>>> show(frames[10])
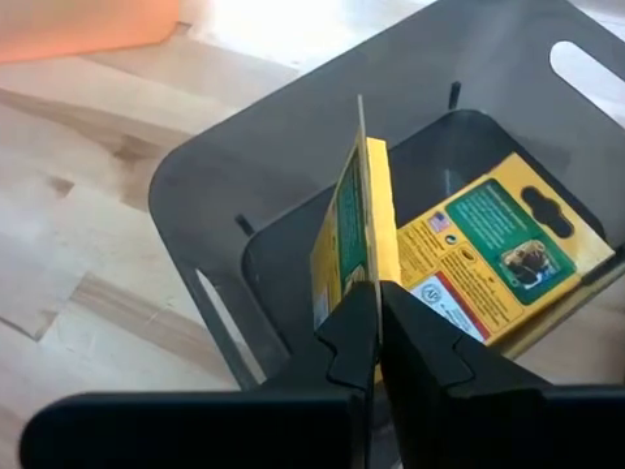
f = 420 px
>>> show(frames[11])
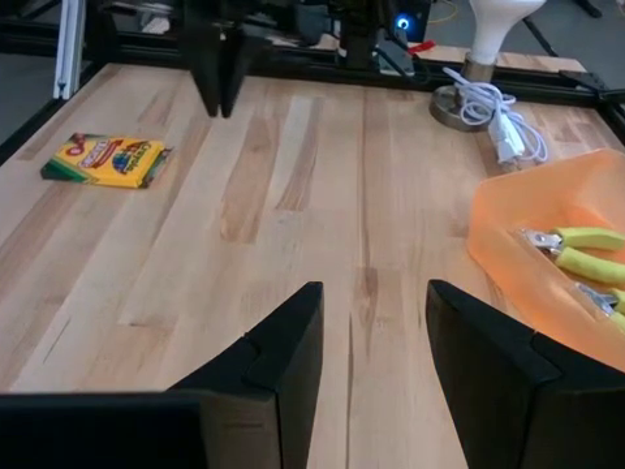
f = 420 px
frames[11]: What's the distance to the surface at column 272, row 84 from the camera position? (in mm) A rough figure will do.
~605 millimeters
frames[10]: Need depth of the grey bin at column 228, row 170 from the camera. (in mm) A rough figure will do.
~191 millimeters
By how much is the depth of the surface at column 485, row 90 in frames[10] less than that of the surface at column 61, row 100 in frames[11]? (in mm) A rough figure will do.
312 millimeters
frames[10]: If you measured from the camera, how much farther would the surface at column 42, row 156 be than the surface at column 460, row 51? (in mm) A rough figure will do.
~79 millimeters
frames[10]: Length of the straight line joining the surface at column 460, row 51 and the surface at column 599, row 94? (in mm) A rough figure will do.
~105 millimeters
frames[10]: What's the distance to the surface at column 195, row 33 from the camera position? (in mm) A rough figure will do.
~315 millimeters
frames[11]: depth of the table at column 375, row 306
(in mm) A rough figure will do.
~342 millimeters
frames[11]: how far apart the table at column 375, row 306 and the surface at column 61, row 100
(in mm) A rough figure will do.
~473 millimeters
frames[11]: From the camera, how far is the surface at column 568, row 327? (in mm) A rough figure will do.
~295 millimeters
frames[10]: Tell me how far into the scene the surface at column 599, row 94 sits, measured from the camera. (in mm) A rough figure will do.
~243 millimeters
